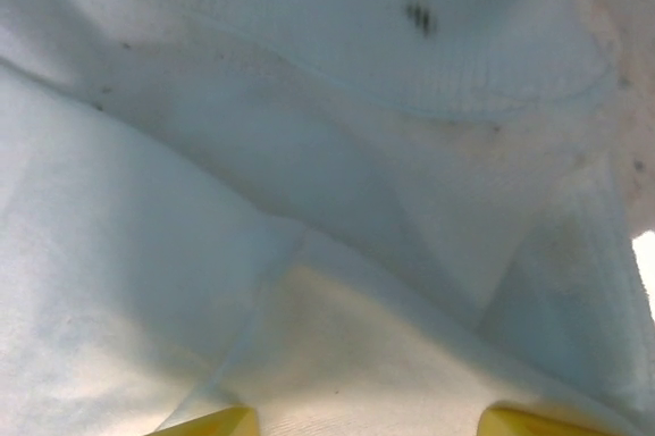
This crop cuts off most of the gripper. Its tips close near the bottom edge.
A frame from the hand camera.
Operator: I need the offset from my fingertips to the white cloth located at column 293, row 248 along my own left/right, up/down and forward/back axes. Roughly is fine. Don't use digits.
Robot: left: one centimetre, up: four centimetres, forward: one centimetre
